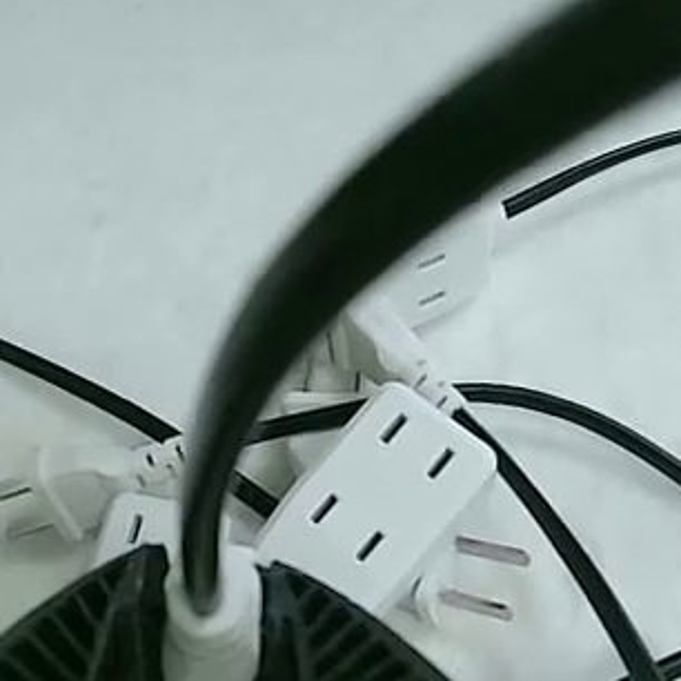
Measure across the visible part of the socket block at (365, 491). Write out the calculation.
Actual span: about 2.9 cm
Endpoints: (322, 458), (439, 550)
Span in pixels = sqrt((439 - 322)^2 + (550 - 458)^2) = 149 px
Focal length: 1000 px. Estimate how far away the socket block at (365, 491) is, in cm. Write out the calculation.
Depth = focal length * actual span / span in pixels = 1000 * 2.9 / 149 = 19.5 cm
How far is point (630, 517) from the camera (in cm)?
22.5
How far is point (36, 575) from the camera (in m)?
0.246
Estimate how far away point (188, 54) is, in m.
0.320
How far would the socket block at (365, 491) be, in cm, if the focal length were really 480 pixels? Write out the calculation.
Depth = focal length * actual span / span in pixels = 480 * 2.9 / 149 = 9.3 cm
